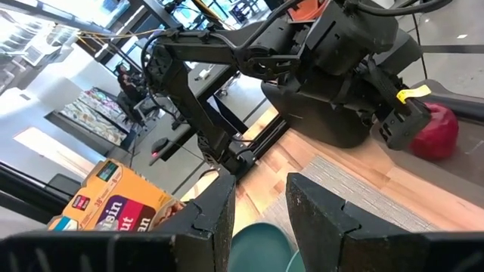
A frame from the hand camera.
**Question:** Is the teal bowl near (261, 249) at a distance of less than 700 millimetres from the tips of the gripper fingers? Return a boolean.
**Answer:** True

